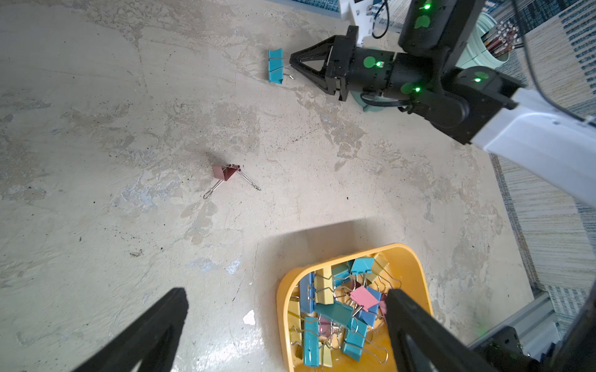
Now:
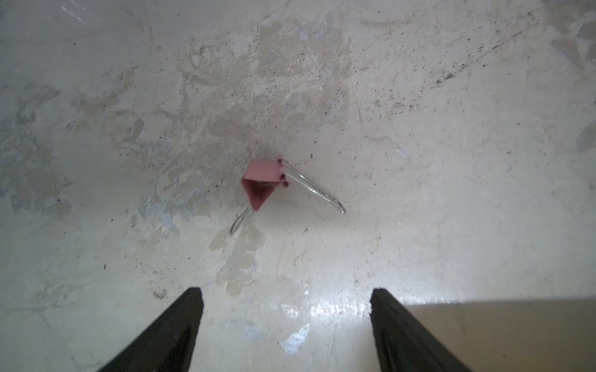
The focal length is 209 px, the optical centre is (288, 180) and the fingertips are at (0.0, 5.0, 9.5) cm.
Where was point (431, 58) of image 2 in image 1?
[290, 132]
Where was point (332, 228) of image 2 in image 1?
[253, 201]
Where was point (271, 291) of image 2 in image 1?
[221, 238]
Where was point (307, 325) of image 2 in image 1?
[241, 254]
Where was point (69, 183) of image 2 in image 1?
[47, 174]
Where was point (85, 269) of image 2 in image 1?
[54, 245]
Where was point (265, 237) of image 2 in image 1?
[218, 207]
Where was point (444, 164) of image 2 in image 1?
[297, 173]
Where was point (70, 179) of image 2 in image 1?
[49, 170]
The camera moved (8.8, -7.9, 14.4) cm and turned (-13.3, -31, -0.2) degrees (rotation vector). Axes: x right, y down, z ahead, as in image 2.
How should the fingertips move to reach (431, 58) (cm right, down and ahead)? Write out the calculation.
In image 1: (290, 132)
Lens distortion: small
Without the rotation = (290, 132) rotated by (13.3, 31, 0.2) degrees = (424, 61)
Shift in x = 424 - 431 = -7 px, too small to triangulate
Estimated depth ≈ 14.6 cm
Right of the camera ≈ 10.1 cm
Down from the camera ≈ -8.0 cm
Offset = (right, down, depth) - fingertips = (10.1, -8.0, 14.6) - (0.0, 5.0, 9.5) = (10.1, -13.0, 5.1) cm
Between the fingers? no
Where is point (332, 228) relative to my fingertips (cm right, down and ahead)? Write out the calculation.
In image 1: (253, 201)
Lens distortion: small
Without the rotation = (253, 201) rotated by (13.3, 31, 0.2) degrees = (371, 151)
Shift in y = 151 - 228 = -77 px
Pixels from centre = 151 - 180 = -29 px
Depth = (focal length * move down - pixels from centre * move ahead) / shift = (209 * (-7.9) - (-29) * 14.4) / (-77) = (-1651.1 - (-417.6)) / (-77) = -1233.5 / (-77) = 16.0 cm
Right of the camera ≈ 3.4 cm
Down from the camera ≈ 3.5 cm
Offset = (right, down, depth) - fingertips = (3.4, 3.5, 16.0) - (0.0, 5.0, 9.5) = (3.4, -1.5, 6.5) cm
Between the fingers? no
